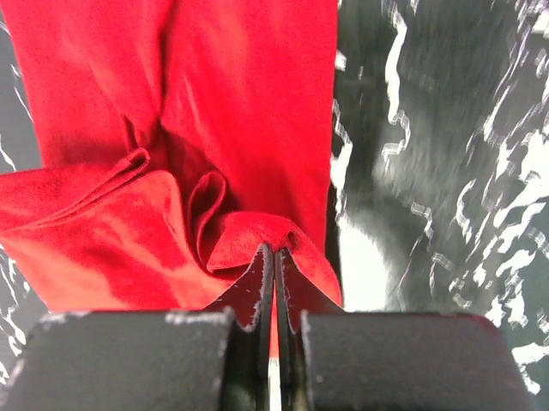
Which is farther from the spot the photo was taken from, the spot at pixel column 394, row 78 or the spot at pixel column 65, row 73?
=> the spot at pixel column 65, row 73
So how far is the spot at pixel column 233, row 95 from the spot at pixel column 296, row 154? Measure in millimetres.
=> 56mm
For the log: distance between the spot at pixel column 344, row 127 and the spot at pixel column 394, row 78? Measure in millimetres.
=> 42mm
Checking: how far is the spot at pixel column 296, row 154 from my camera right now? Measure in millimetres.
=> 225mm
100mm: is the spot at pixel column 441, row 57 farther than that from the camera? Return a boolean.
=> true
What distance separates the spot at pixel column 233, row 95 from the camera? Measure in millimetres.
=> 219mm
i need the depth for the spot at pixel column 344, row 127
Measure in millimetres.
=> 223mm
